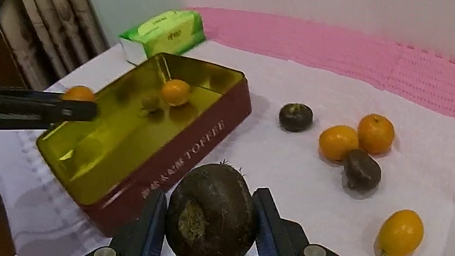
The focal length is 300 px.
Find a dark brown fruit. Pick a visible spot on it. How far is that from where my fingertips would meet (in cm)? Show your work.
Where the fingertips would meet: at (211, 201), depth ≈ 12.9 cm
Dark brown fruit: at (211, 223), depth ≈ 9.7 cm
Forward = object depth - fingertip depth = 9.7 - 12.9 = -3.2 cm
Right of the fingertips ≈ 0.0 cm
Down from the fingertips ≈ -0.1 cm
Total distance = √(forward² + right² + down²) = √((-3.2)² + 0.0² + (-0.1)²) = 3.2 cm
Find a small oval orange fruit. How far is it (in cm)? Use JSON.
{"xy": [401, 234], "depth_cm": 17.1}
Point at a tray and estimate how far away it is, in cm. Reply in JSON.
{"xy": [191, 153], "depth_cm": 30.3}
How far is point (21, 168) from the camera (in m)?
0.38
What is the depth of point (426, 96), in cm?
31.2
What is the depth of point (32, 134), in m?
0.45
